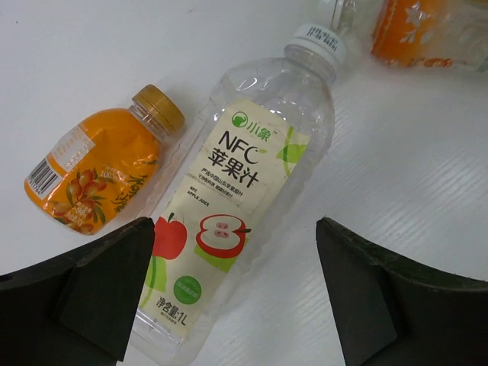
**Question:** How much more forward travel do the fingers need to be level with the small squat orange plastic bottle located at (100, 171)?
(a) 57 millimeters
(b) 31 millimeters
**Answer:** a

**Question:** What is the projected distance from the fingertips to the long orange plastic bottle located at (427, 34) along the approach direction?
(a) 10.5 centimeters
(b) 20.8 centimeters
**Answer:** a

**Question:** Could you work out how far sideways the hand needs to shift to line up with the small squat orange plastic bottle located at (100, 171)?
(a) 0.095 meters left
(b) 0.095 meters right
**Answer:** a

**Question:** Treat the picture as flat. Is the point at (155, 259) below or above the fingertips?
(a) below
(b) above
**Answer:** a

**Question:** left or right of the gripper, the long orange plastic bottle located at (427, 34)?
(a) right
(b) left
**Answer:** a

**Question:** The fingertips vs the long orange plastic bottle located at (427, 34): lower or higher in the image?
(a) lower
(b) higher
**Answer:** a

